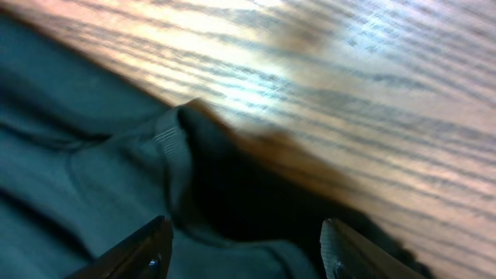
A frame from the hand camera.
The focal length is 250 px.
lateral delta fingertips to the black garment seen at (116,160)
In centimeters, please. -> Left: 7.1 centimeters
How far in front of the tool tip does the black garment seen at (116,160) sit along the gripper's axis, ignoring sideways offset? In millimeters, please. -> 48 millimeters
